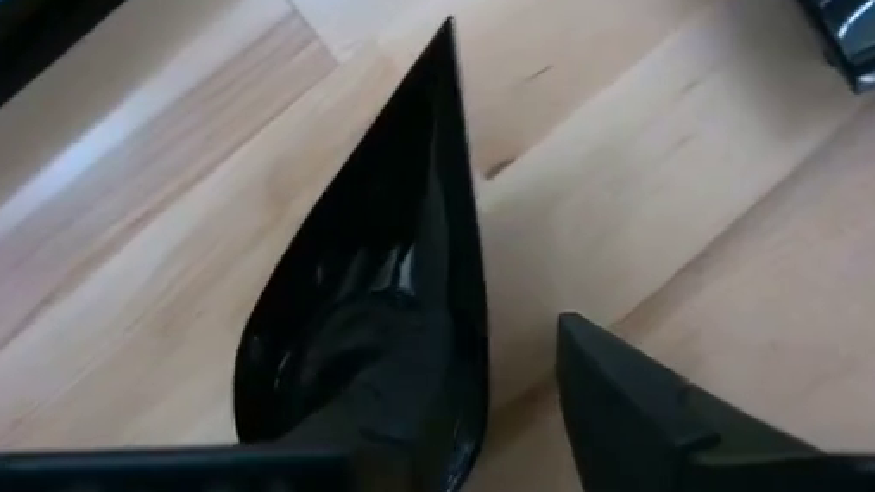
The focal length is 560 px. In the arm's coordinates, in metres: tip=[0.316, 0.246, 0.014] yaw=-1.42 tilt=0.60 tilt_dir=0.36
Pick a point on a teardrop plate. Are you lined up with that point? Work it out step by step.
Teardrop plate: pixel (378, 311)
Where the gripper would land if lowered straight down: (510, 335)
Offset right in the picture ≈ -0.023 m
Offset up in the picture ≈ 0.003 m
Picture right, in the arm's axes = (cos(yaw), sin(yaw)) = (cos(-1.42), sin(-1.42)) = (0.150, -0.989)
Picture up, in the arm's axes = (-sin(yaw), cos(yaw)) = (0.989, 0.150)
Move = offset right · picture right + offset up · picture up = -0.023 · (0.150, -0.989) + 0.003 · (0.989, 0.150) = (0.000, 0.023) m
Goal = tip + move = (0.316, 0.246) + (0.000, 0.023) = (0.316, 0.269) m
Length of the move = √(0.000² + 0.023²) = 0.023 m
Lined up (within 0.02 m)? 0.023 ≥ 0.02, so no
